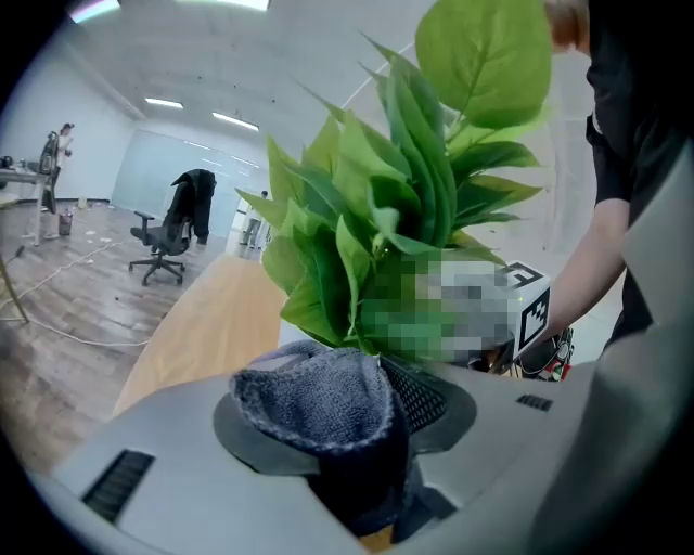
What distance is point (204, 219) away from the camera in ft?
4.266

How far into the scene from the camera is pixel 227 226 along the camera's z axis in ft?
12.666

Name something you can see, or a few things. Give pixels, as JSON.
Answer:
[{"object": "folded grey-blue cloth", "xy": [316, 391]}]

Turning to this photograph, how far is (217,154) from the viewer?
3.099 metres

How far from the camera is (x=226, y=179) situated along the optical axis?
3.478m

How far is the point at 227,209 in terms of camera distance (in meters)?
3.724

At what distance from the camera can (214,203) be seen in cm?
344.0

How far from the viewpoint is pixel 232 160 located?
342.1cm
